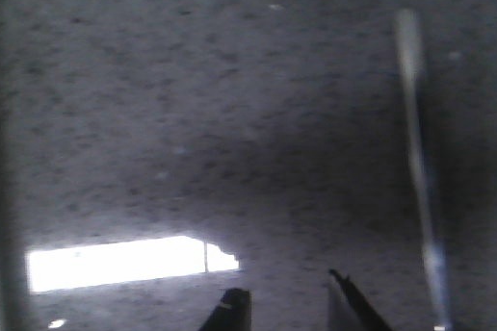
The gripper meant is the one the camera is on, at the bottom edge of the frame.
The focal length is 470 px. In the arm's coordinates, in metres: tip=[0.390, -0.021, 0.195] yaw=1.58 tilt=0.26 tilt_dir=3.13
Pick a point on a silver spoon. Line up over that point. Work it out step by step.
Silver spoon: pixel (428, 224)
Where the gripper would land: (292, 249)
Offset right in the image ≈ 0.057 m
Offset up in the image ≈ 0.008 m
Image right, in the arm's axes = (cos(yaw), sin(yaw)) = (cos(1.58), sin(1.58)) = (-0.009, 1.000)
Image up, in the arm's axes = (-sin(yaw), cos(yaw)) = (-1.000, -0.009)
Move = offset right * image right + offset up * image up = 0.057 * (-0.009, 1.000) + 0.008 * (-1.000, -0.009) = (-0.009, 0.057) m
New position = tip + move = (0.390, -0.021) + (-0.009, 0.057) = (0.381, 0.036) m
Length of the move = sqrt((-0.009)^2 + 0.057^2) = 0.058 m
Lined up before the move (within 0.02 m)? 0.058 >= 0.02, so no
